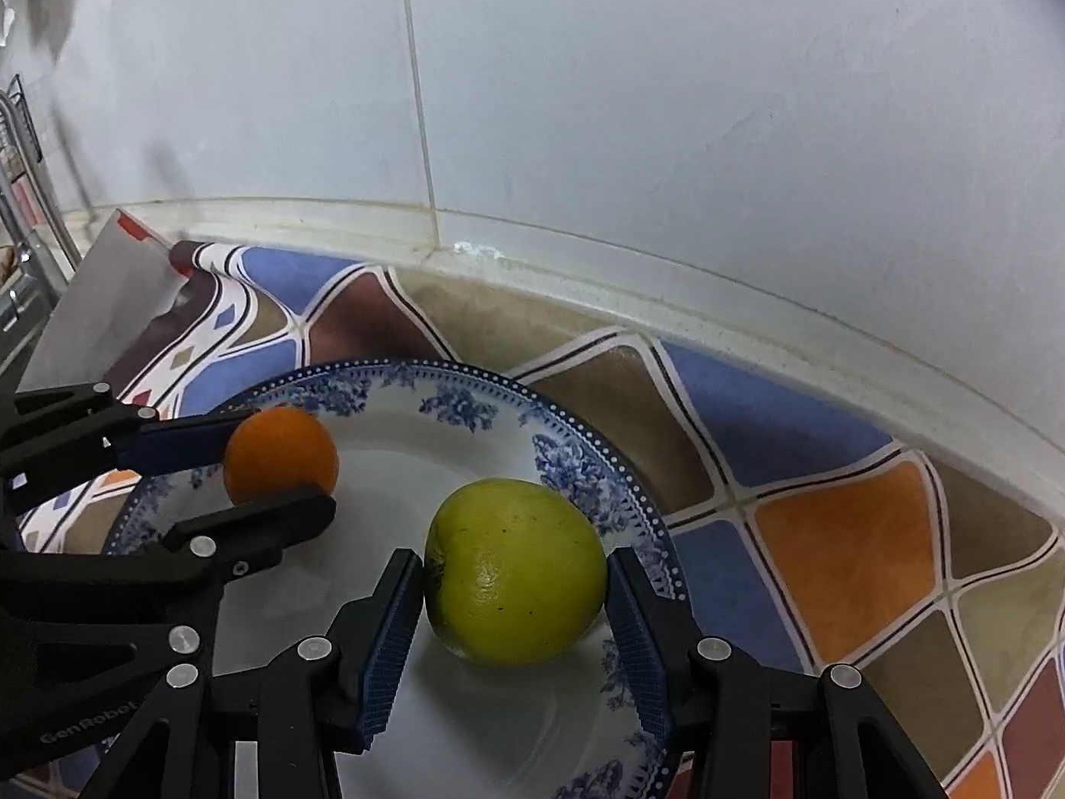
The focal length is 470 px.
> Set the gripper width for the small yellow fruit seen at (516,569): how wide is it? (in inches)
1.7 in.
> i need the depth for the small yellow fruit seen at (516,569)
(in inches)
3.8 in.
> What distance separates the blue-rimmed plate seen at (499,782) from the camera? (in inches)
4.0 in.
